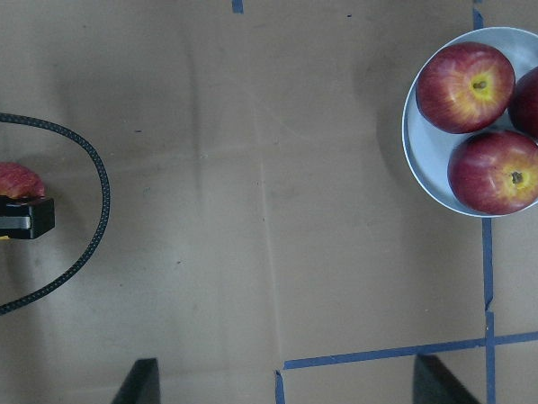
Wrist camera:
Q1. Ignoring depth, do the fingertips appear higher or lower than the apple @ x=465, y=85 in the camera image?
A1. lower

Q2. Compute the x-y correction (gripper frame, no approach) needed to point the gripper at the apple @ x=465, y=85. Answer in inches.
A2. right 6.5 in, up 5.8 in

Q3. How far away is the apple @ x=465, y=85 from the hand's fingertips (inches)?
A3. about 12.0 in

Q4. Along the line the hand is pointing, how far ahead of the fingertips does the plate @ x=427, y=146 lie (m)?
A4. about 0.272 m

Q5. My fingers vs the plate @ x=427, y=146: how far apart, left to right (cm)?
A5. right 16.1 cm

